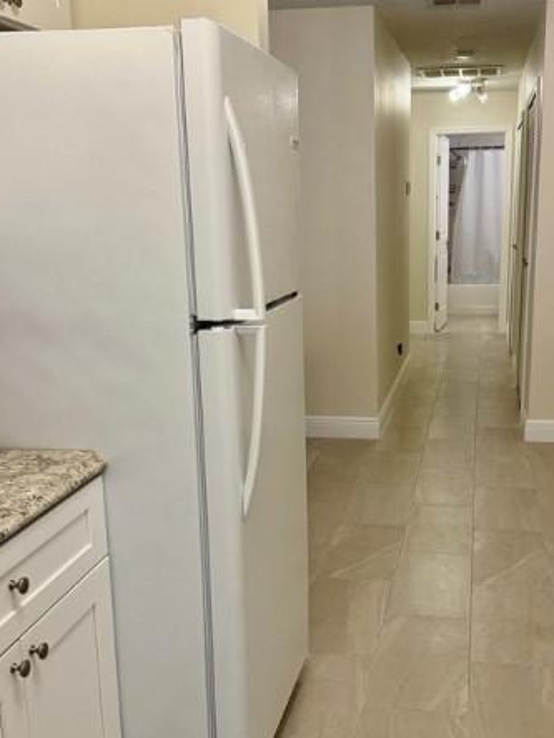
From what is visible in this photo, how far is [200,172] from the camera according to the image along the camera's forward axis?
173 cm

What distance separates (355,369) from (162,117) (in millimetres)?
3598

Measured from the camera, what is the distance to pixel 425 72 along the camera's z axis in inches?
291

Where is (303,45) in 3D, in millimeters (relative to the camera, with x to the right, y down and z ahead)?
(161, -1828, 5005)

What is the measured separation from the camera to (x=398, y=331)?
254 inches

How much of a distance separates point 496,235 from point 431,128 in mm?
3206

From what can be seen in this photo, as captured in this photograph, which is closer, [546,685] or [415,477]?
[546,685]

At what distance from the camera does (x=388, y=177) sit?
18.7 feet

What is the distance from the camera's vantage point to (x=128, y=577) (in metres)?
1.92

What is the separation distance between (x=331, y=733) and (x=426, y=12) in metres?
4.08

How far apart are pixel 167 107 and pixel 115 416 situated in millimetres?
632

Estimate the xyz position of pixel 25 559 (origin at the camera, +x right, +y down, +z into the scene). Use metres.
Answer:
(-0.44, 0.34, 1.56)

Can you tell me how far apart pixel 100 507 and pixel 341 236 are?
11.4 feet

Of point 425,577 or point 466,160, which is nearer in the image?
point 425,577

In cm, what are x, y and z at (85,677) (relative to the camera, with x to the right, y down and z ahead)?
(-39, 64, 179)

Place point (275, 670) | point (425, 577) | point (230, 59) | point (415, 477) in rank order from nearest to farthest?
point (230, 59)
point (275, 670)
point (425, 577)
point (415, 477)

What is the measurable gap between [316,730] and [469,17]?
14.0 ft

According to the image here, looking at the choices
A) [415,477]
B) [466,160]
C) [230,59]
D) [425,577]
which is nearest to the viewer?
[230,59]

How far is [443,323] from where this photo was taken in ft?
30.9

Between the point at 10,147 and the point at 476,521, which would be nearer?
the point at 10,147

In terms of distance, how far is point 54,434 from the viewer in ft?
6.15

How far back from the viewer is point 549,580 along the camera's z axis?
321 centimetres

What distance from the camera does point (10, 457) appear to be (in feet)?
5.99
